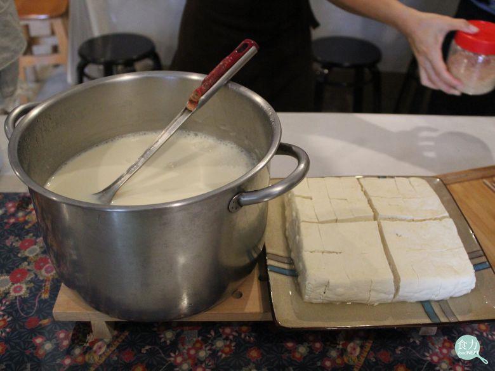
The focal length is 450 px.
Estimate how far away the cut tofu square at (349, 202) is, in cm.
93.1
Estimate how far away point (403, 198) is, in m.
0.940
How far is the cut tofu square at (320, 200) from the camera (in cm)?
92.1
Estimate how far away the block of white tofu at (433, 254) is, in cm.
79.6
